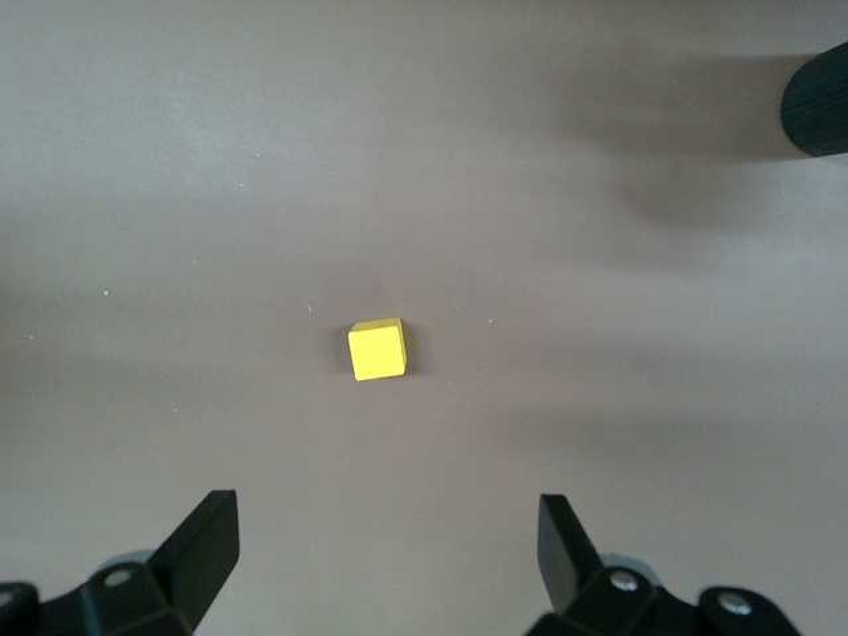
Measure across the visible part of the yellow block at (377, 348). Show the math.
Real span ≈ 5.1 cm
Endpoints: (352, 353), (403, 345)
Apparent span = √((403 - 352)² + (353 - 345)²) = 52 px
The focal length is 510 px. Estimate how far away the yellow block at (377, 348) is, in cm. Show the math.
Distance from the camera = focal length · real span / apparent span = 510 · 5.1 / 52 = 50.0 cm
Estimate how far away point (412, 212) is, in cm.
52.1
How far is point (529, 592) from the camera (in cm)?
60.1
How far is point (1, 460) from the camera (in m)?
0.589
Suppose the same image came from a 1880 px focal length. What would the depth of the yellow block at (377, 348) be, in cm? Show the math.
Distance from the camera = focal length · real span / apparent span = 1880 · 5.1 / 52 = 184.4 cm
